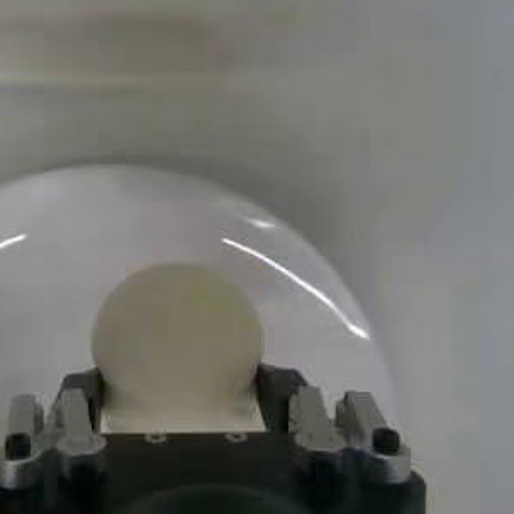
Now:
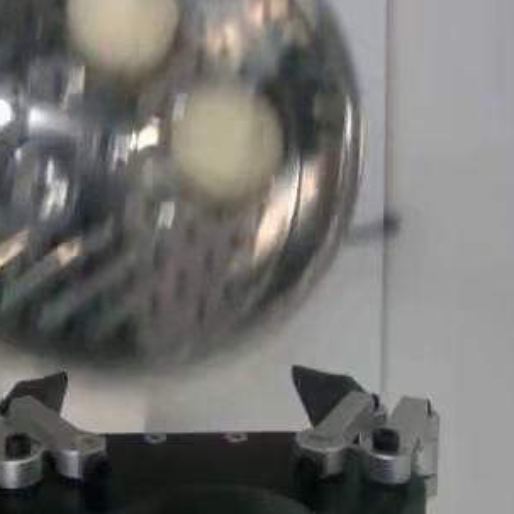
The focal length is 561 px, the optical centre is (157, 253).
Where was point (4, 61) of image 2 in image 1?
out of view
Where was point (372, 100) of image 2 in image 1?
out of view
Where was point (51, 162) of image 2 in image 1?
out of view
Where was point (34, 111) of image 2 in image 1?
out of view
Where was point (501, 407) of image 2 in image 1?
out of view
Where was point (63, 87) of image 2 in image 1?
out of view
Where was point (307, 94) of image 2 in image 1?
out of view
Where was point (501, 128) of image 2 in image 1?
out of view
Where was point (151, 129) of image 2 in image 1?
out of view
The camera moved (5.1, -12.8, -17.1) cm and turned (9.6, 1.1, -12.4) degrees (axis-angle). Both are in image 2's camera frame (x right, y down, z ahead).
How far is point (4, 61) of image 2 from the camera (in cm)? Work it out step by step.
Match in image 1: out of view, so can't triangulate
Depth by eye ≈ 36.9 cm
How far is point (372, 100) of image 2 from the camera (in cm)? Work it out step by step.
Match in image 1: out of view, so can't triangulate
Depth by eye ≈ 59.4 cm
